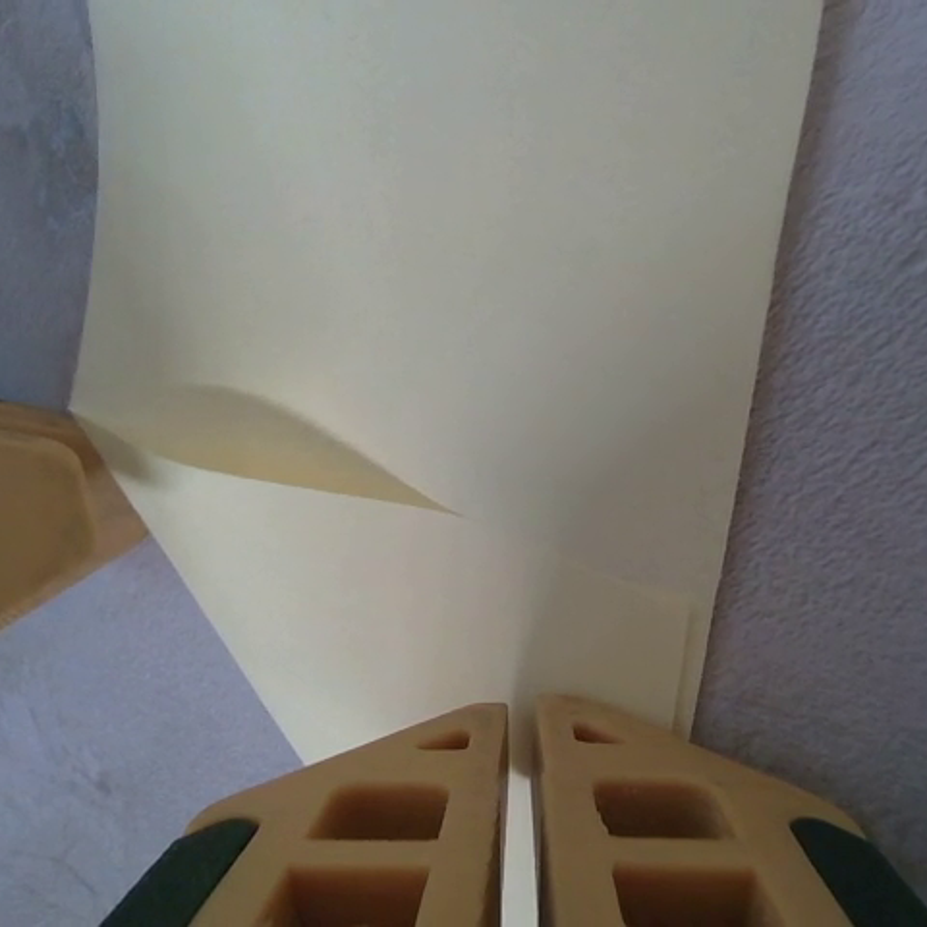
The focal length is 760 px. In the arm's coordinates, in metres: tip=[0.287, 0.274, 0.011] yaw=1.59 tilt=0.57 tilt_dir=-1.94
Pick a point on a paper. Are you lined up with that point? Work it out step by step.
Paper: pixel (433, 271)
Where the gripper would land: (530, 729)
Offset right in the picture: about -0.010 m
Offset up in the picture: about 0.055 m
Picture right, in the arm's axes = (cos(yaw), sin(yaw)) = (cos(1.59), sin(1.59)) = (-0.019, 1.000)
Picture up, in the arm's axes = (-sin(yaw), cos(yaw)) = (-1.000, -0.019)
Move = offset right * picture right + offset up * picture up = -0.010 * (-0.019, 1.000) + 0.055 * (-1.000, -0.019) = (-0.055, -0.011) m
Target = tip + move = (0.287, 0.274) + (-0.055, -0.011) = (0.232, 0.263) m
Length of the move = sqrt((-0.055)^2 + (-0.011)^2) = 0.056 m
Lined up (within 0.02 m)? 0.056 >= 0.02, so no
